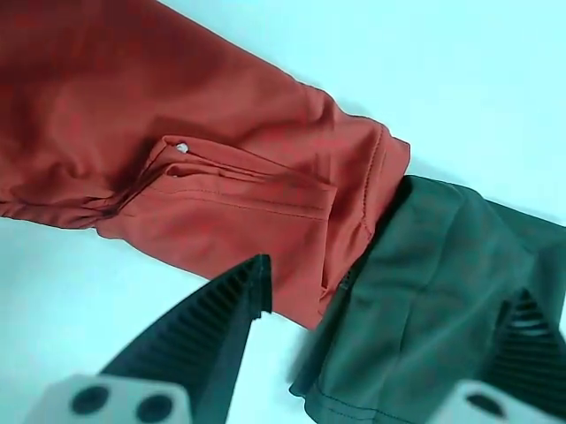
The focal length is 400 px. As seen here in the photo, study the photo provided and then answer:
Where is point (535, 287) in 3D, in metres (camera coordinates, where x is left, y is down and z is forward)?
(-0.164, 0.051, 0.271)

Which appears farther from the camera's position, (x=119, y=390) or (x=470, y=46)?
(x=470, y=46)

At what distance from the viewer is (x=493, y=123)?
10.61 inches

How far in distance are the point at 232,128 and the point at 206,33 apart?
2.08 inches

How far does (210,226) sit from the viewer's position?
0.225 m

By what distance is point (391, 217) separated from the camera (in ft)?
0.774

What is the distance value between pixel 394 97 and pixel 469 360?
0.582 ft

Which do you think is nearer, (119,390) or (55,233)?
(119,390)

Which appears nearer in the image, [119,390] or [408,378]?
[119,390]

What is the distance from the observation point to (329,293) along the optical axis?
0.810ft

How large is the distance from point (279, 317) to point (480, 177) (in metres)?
0.164

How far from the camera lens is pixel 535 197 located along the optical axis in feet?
0.922

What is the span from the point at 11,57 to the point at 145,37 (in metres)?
0.070

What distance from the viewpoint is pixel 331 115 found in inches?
8.93

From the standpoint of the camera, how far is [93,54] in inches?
8.42

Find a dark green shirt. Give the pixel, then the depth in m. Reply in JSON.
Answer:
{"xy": [424, 292], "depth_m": 0.247}

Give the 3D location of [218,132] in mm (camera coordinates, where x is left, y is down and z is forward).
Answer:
(42, -45, 226)

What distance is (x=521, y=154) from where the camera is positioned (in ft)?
0.905
